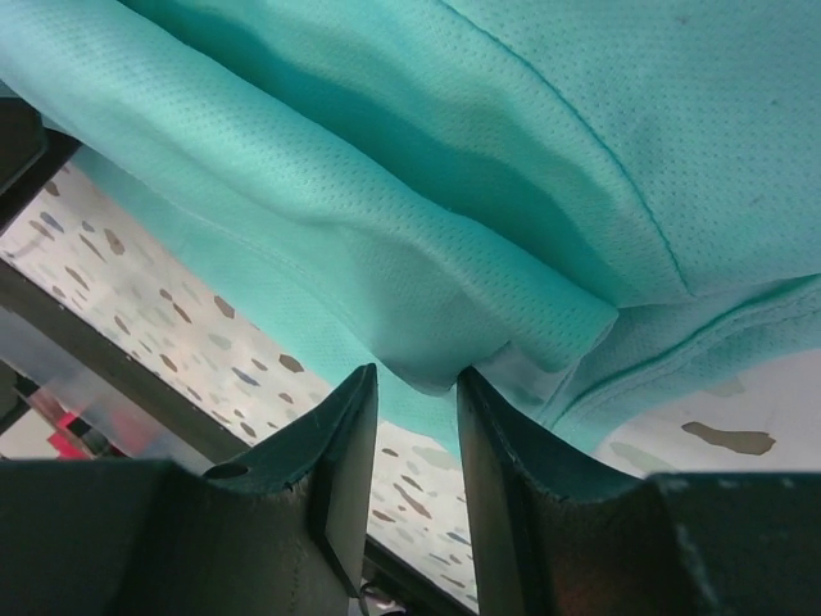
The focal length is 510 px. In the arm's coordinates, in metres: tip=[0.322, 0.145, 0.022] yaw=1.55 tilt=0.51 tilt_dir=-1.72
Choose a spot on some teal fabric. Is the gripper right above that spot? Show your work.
Teal fabric: pixel (557, 195)
Spot straight below the gripper: (415, 376)
Offset right in the image ≈ 0.027 m
Offset up in the image ≈ 0.065 m
Image right, in the arm's axes = (cos(yaw), sin(yaw)) = (cos(1.55), sin(1.55)) = (0.021, 1.000)
Image up, in the arm's axes = (-sin(yaw), cos(yaw)) = (-1.000, 0.021)
Move = offset right * image right + offset up * image up = 0.027 * (0.021, 1.000) + 0.065 * (-1.000, 0.021) = (-0.064, 0.028) m
Goal = tip + move = (0.322, 0.145) + (-0.064, 0.028) = (0.258, 0.173) m
Distance to move = sqrt((-0.064)^2 + 0.028^2) = 0.070 m
Lined up (within 0.02 m)? 0.070 >= 0.02, so no
